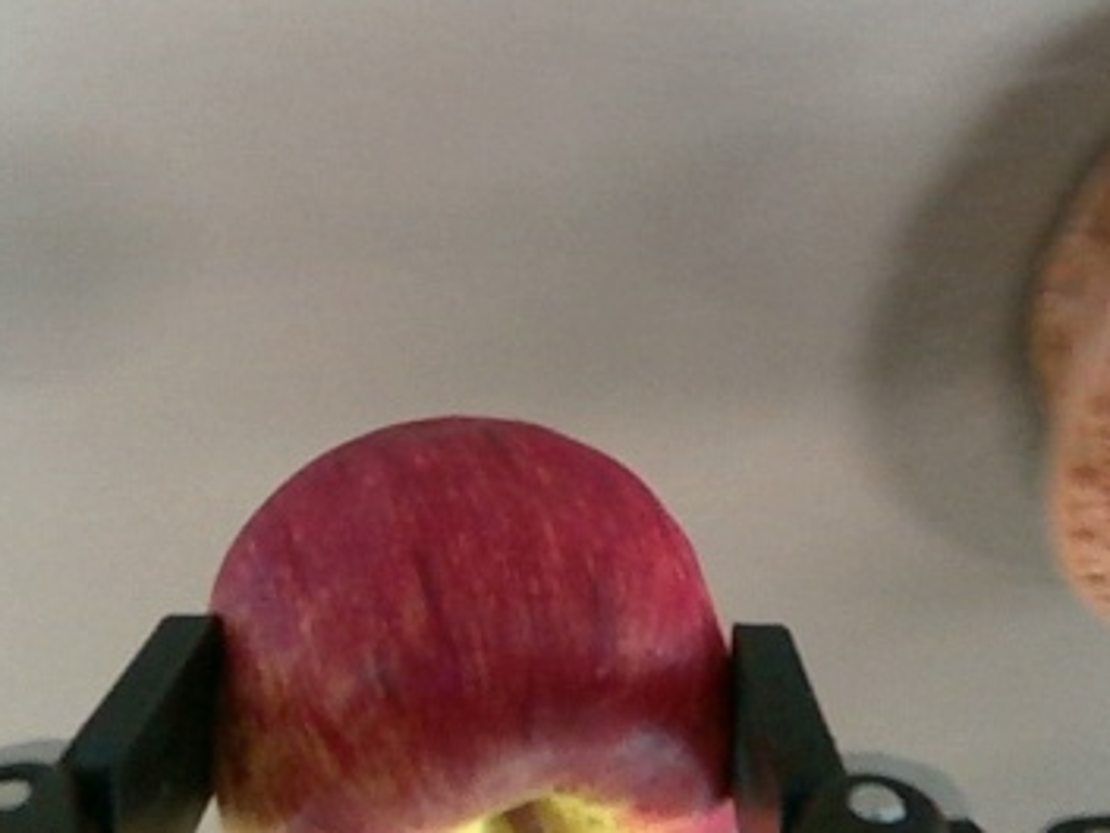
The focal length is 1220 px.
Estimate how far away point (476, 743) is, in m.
0.132
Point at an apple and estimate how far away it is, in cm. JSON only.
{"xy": [473, 746], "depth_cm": 13.2}
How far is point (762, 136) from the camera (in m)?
0.344
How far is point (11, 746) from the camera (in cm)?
38.6
